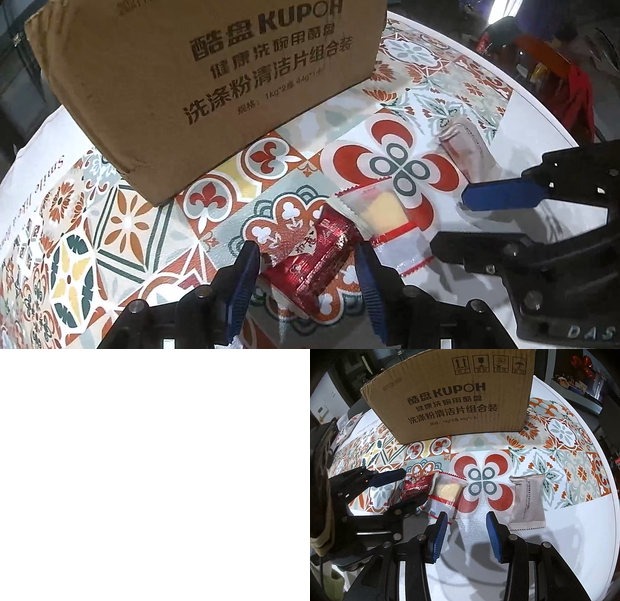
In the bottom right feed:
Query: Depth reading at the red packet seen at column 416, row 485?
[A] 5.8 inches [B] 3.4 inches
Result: A
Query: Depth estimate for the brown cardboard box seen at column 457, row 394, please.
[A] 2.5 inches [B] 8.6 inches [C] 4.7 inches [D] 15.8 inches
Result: C
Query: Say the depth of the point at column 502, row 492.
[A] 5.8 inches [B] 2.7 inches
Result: A
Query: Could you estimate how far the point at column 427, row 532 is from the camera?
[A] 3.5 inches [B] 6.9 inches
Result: A
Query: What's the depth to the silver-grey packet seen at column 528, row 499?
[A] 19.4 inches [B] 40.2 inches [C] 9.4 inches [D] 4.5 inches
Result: D
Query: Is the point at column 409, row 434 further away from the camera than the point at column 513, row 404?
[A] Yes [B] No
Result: A
